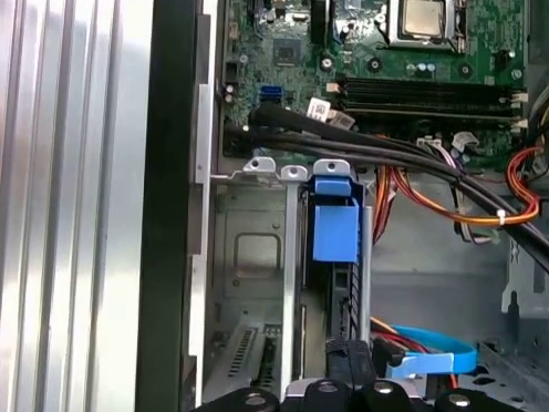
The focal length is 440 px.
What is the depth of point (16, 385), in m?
0.349
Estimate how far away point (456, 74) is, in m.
0.357
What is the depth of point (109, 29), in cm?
36.2
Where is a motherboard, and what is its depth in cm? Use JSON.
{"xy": [385, 18], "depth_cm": 35.3}
